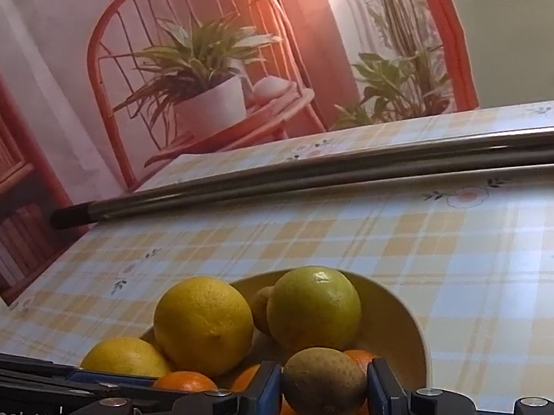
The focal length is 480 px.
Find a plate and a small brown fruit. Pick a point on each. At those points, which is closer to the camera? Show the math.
Plate: pixel (411, 337), depth ≈ 20.8 cm
Small brown fruit: pixel (324, 385), depth ≈ 13.1 cm
Compare the depths: 13.1 < 20.8
Closer to the camera: small brown fruit
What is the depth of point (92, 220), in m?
0.619
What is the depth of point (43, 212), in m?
0.720
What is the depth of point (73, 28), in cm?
65.9
